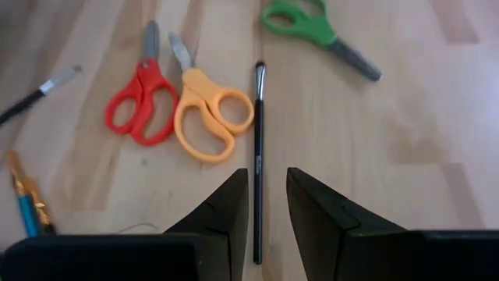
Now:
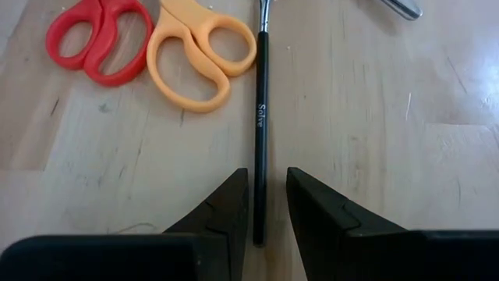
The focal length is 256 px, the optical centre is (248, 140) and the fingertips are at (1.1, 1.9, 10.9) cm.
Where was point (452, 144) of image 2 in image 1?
[412, 180]
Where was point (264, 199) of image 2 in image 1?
[261, 228]
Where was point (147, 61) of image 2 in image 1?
[175, 125]
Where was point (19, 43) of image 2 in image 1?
[86, 117]
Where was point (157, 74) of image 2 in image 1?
[182, 135]
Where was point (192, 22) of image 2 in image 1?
[206, 95]
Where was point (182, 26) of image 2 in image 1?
[199, 98]
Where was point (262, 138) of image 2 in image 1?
[259, 184]
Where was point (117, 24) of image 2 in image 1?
[152, 99]
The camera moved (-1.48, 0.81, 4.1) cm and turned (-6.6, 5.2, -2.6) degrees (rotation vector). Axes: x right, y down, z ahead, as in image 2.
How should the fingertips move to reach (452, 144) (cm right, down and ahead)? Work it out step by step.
Same point in image 1: (412, 180)
Lens distortion: small
Without the rotation = (412, 180) rotated by (6.6, -5.2, 2.6) degrees = (378, 155)
Parallax in x = 378 - 452 = -74 px
Pixels from centre = 378 - 248 = 130 px
Depth = (focal length · move right - pixels from centre · move ahead) / parallax = (256 · (-1.48) - 130 · 4.1) / (-74) = (-378.88 - 533) / (-74) = -911.88 / (-74) = 12.3 cm
Right of the camera ≈ 10.0 cm
Down from the camera ≈ 0.2 cm
Offset = (right, down, depth) - fingertips = (10.0, 0.2, 12.3) - (1.1, 1.9, 10.9) = (8.9, -1.7, 1.4) cm
Would the fingertips close on that exact spot? no
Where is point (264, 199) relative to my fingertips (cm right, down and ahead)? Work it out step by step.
Same point in image 1: (261, 228)
Lens distortion: small
Without the rotation = (261, 228) rotated by (6.6, -5.2, 2.6) degrees = (234, 196)
Parallax in x = 234 - 264 = -30 px
Pixels from centre = 234 - 248 = -14 px
Depth = (focal length · move right - pixels from centre · move ahead) / parallax = (256 · (-1.48) - (-14) · 4.1) / (-30) = (-378.88 - (-57.4)) / (-30) = -321.48 / (-30) = 10.7 cm
Right of the camera = (x - centre x) · depth / focal length = (264 - 248) · 10.7 / 256 = 0.7 cm
Down from the camera = (y - centre y) · depth / focal length = (199 - 140) · 10.7 / 256 = 2.5 cm
Offset = (right, down, depth) - fingertips = (0.7, 2.5, 10.7) - (1.1, 1.9, 10.9) = (-0.4, 0.6, -0.2) cm
Would the fingertips close on that exact spot? yes
